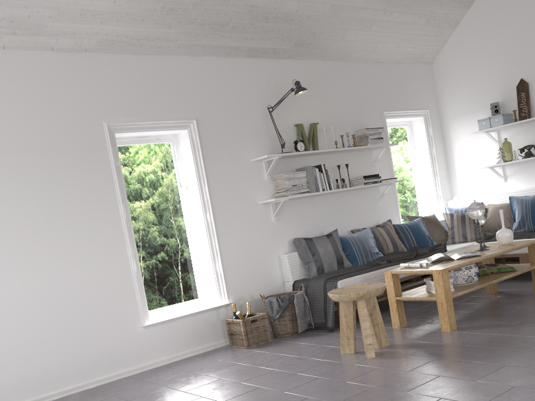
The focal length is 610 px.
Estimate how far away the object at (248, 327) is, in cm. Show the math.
Opposite edges: (251, 313), (251, 345)
True size ≈ 28.9 cm
Size in the image = 345 - 313 = 32 px
Depth = focal length × true size / size in the image = 610 × 28.9 / 32 = 550.9 cm
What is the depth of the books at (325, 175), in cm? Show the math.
Opposite edges: (322, 164), (329, 190)
True size ≈ 27.4 cm
Size in the image = √((329 - 322)² + (190 - 164)²) = 27 px
Depth = focal length × true size / size in the image = 610 × 27.4 / 27 = 619.0 cm
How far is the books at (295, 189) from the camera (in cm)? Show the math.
Opposite edges: (278, 189), (308, 189)
True size ≈ 30.0 cm
Size in the image = 308 - 278 = 30 px
Depth = focal length × true size / size in the image = 610 × 30.0 / 30 = 610.0 cm
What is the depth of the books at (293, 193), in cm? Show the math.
Opposite edges: (273, 196), (308, 191)
True size ≈ 35.2 cm
Size in the image = √((308 - 273)² + (196 - 191)²) = 35 px
Depth = focal length × true size / size in the image = 610 × 35.2 / 35 = 613.5 cm
